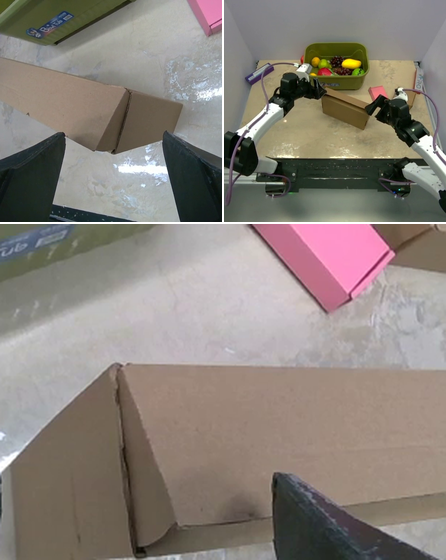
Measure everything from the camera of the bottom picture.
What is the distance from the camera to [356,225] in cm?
50.4

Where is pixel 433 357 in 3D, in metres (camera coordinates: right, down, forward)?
(0.192, -0.032, 0.544)

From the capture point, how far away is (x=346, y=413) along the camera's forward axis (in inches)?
7.77

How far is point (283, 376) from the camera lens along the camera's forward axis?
7.70 inches

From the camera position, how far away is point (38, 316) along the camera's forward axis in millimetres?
361

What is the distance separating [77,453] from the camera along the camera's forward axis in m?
0.206

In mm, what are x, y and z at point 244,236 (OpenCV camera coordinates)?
(17, -128, 470)

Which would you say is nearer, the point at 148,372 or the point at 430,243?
the point at 148,372

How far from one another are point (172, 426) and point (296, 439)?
0.041 m

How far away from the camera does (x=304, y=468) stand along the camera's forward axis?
0.569ft

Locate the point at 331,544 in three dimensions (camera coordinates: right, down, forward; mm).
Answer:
(18, 26, 99)

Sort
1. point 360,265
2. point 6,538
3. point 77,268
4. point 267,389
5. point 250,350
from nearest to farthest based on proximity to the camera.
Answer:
point 267,389, point 6,538, point 77,268, point 250,350, point 360,265

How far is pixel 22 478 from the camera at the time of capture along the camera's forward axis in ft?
0.958

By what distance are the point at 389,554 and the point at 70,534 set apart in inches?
6.30

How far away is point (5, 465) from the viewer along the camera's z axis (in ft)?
1.061

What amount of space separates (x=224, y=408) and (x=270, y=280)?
31.4 cm

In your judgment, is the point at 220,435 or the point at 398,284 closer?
the point at 220,435

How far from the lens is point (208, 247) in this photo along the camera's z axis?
17.66 inches

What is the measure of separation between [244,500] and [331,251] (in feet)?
1.187

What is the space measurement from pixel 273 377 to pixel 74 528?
9.7 centimetres

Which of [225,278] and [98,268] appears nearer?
[98,268]

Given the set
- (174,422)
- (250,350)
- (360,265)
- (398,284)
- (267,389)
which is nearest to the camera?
(174,422)

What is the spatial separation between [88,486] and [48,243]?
0.167 meters
